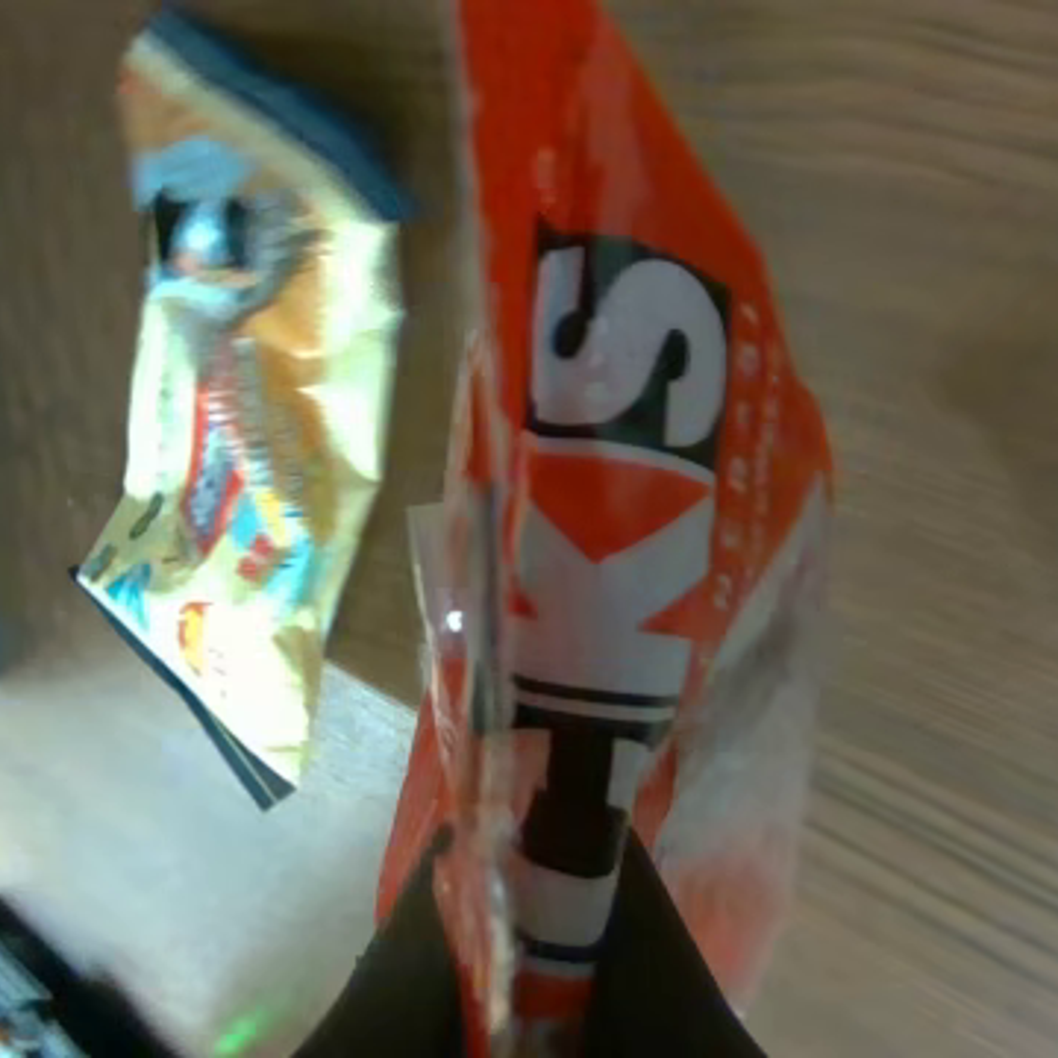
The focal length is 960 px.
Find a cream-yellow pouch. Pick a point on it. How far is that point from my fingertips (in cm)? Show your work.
Where the fingertips would meet: pixel (527, 875), depth ≈ 9.5 cm
Cream-yellow pouch: pixel (265, 195), depth ≈ 25.1 cm
Forward = object depth - fingertip depth = 25.1 - 9.5 = 15.6 cm
Right of the fingertips ≈ -6.9 cm
Down from the fingertips ≈ -12.2 cm
Total distance = √(forward² + right² + down²) = √(15.6² + (-6.9)² + (-12.2)²) = 21.0 cm
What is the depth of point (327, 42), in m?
0.274
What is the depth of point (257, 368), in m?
0.274
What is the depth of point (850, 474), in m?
0.212
